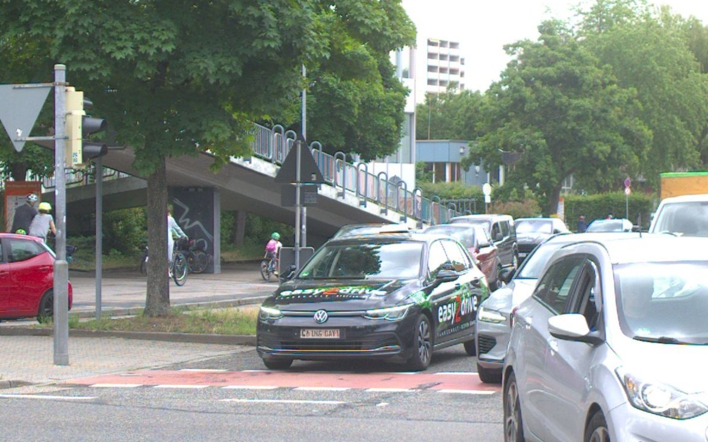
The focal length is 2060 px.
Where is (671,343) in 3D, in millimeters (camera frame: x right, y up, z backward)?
(1854, -708, -12065)

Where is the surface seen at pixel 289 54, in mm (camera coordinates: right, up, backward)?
(-793, 2032, -25365)

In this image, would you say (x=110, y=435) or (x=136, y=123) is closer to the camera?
(x=110, y=435)

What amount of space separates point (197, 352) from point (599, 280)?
13.4 metres

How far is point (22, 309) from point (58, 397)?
39.4 feet

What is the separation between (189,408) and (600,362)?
21.0ft

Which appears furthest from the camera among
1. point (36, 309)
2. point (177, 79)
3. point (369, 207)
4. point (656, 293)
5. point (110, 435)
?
point (369, 207)

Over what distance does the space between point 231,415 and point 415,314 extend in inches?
203

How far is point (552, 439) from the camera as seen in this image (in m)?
12.4

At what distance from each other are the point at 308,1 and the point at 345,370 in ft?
24.1

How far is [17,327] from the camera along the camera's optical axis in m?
27.7

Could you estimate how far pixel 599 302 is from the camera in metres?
12.2

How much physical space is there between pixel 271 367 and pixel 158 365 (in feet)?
4.38

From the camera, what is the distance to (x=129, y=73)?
25085 millimetres

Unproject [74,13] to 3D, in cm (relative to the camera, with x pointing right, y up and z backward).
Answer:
(-343, 254, -2533)

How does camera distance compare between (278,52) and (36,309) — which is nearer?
(278,52)

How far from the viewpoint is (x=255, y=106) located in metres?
27.9

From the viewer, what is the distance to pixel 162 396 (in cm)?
1859

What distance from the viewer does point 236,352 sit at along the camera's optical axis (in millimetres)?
25375

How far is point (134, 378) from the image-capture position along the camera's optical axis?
20660mm

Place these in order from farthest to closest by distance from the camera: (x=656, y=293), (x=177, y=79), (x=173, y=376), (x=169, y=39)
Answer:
(x=177, y=79)
(x=169, y=39)
(x=173, y=376)
(x=656, y=293)

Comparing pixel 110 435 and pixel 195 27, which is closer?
pixel 110 435

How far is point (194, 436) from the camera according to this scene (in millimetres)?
15073
